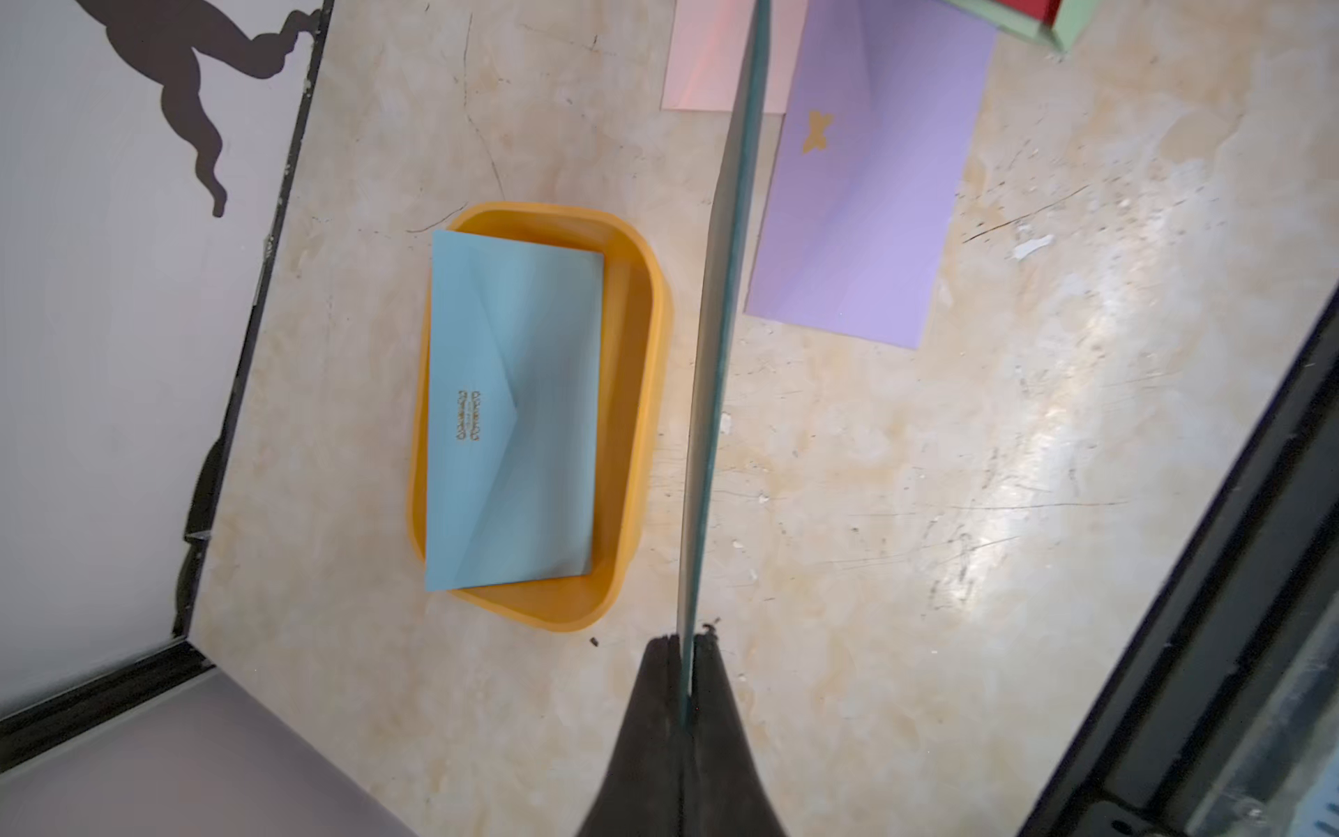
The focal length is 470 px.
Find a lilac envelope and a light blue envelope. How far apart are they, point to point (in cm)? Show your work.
Lilac envelope: pixel (895, 59), depth: about 28.6 cm
Light blue envelope: pixel (513, 350), depth: about 30.4 cm
Difference across the image: about 29.0 cm
Depth difference = 30.4 - 28.6 = 1.8 cm
Straight-line distance = sqrt(difference across the image^2 + depth difference^2) = sqrt(29.0^2 + 1.8^2) = 29.1 cm
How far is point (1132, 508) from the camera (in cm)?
26.4
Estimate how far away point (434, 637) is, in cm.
40.5
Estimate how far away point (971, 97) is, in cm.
27.6
